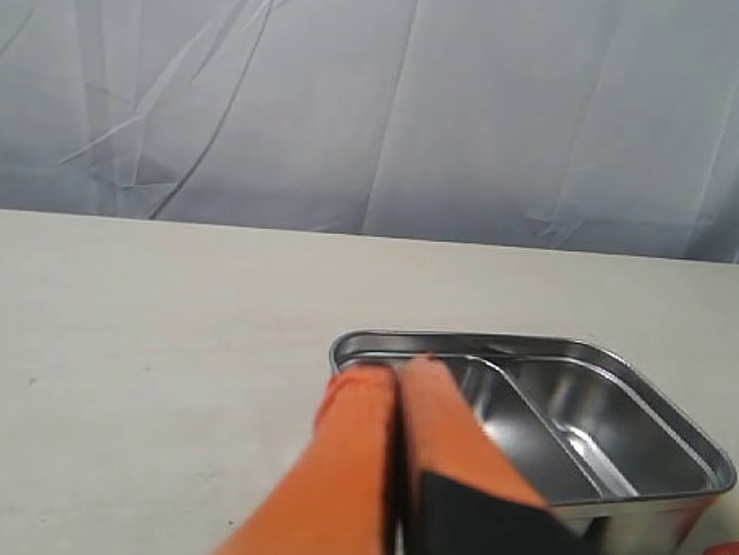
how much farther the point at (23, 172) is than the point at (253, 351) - 15.9 cm
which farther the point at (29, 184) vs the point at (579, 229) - The point at (579, 229)
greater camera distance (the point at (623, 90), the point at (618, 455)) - The point at (623, 90)
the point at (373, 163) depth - 80.8 cm
